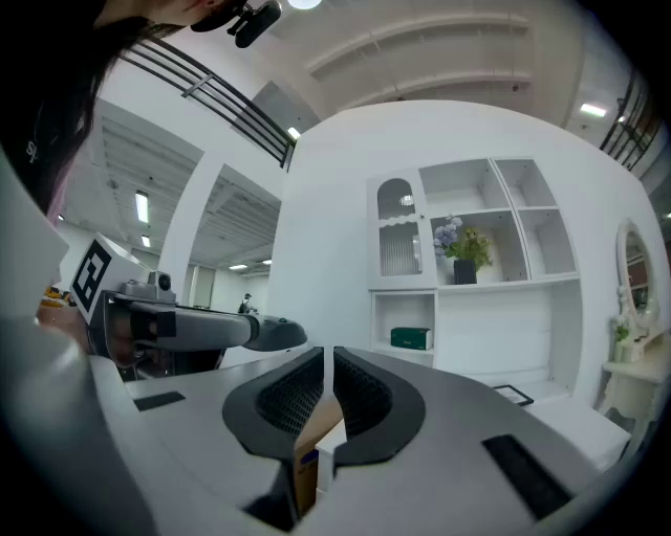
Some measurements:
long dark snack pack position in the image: Not in view
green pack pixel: (412, 337)
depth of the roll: Roll not visible
